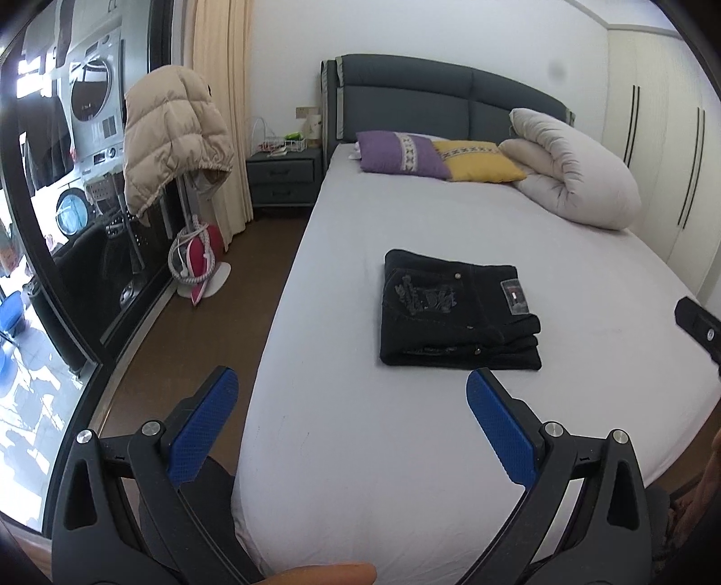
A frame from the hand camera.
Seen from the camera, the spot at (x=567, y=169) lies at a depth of 85.9 cm.
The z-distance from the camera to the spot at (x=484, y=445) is 31.4 cm.
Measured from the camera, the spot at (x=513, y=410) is 8.2 cm away.
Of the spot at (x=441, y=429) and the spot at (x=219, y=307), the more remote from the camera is the spot at (x=219, y=307).
